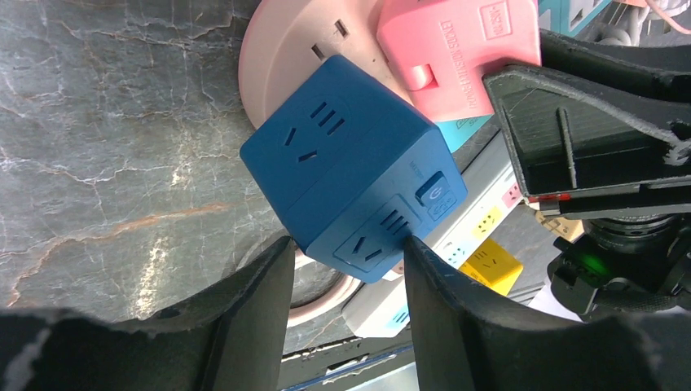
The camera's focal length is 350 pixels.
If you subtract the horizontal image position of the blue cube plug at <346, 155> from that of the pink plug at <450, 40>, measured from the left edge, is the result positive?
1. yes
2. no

1

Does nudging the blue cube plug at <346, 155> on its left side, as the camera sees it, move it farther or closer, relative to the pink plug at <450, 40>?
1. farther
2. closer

2

